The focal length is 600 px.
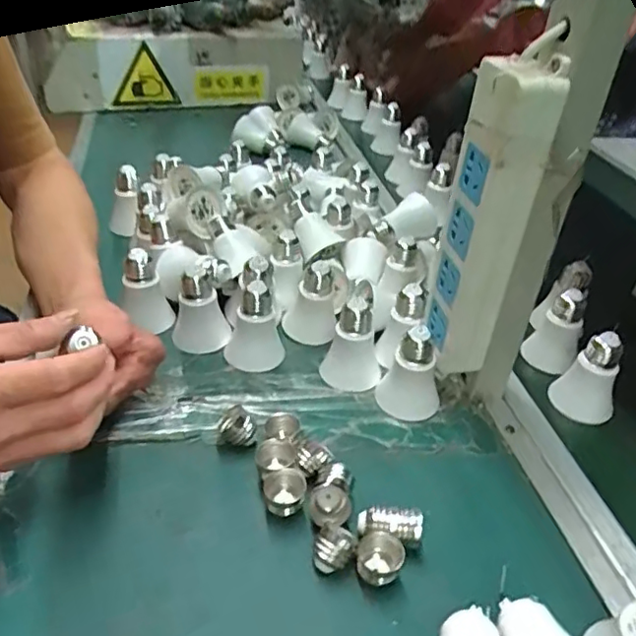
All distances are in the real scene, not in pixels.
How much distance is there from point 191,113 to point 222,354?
66.7 centimetres

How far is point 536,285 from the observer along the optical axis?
0.436m

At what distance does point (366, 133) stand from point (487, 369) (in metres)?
0.698

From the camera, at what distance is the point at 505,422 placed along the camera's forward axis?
1.582 ft

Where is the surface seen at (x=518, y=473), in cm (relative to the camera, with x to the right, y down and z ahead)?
(14.7, 11.4, 43.9)

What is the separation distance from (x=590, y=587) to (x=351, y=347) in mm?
241

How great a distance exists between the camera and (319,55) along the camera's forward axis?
1.311 meters

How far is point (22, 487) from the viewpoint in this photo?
0.397 metres

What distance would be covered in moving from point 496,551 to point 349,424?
14.2 centimetres

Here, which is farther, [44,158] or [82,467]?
[44,158]

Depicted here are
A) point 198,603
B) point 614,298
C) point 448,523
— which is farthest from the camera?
point 614,298

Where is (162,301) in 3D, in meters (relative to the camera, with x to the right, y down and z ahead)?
(-0.146, -0.015, 0.561)

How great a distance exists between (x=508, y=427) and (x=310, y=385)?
0.534 ft

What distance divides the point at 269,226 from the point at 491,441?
13.31 inches

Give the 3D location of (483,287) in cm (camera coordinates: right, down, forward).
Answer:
(11.8, -2.1, 42.5)

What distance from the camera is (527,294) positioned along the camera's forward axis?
440mm

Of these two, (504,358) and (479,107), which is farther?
(504,358)

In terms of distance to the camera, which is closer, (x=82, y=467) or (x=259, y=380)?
(x=82, y=467)

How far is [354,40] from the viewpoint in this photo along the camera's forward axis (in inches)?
56.53

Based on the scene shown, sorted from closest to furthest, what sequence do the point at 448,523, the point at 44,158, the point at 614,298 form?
the point at 448,523 → the point at 44,158 → the point at 614,298

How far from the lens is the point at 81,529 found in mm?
380

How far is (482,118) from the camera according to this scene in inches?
14.97

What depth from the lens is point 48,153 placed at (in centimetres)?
62.1
